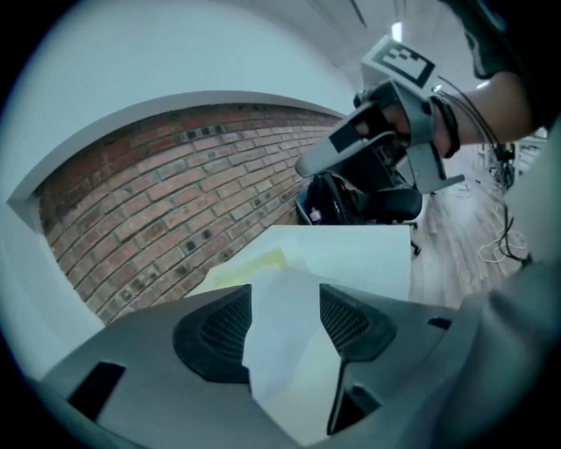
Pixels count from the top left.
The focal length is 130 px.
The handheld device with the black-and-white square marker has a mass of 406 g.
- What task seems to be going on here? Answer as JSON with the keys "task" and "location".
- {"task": "handling a pale yellow item with handheld grippers", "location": "white tabletop"}
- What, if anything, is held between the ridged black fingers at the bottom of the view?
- Nothing visible; they are open
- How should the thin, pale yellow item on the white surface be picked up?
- Pinch an edge gently
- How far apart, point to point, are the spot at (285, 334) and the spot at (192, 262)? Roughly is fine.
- 18 inches.
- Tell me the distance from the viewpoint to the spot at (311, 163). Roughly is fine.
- 5 inches.
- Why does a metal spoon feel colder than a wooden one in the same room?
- Metal conducts heat away from your hand faster than wood does.
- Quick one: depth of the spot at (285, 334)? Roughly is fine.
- 8 inches.
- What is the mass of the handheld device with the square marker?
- The handheld device has a mass of 406 g.
